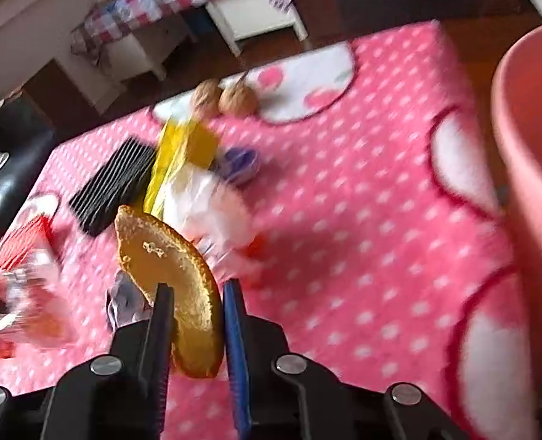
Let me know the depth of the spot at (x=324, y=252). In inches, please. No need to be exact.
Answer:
9 in
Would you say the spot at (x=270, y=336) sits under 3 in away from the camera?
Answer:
No
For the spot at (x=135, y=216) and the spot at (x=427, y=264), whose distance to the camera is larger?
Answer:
The spot at (x=427, y=264)
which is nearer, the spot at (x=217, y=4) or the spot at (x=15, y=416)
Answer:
The spot at (x=15, y=416)
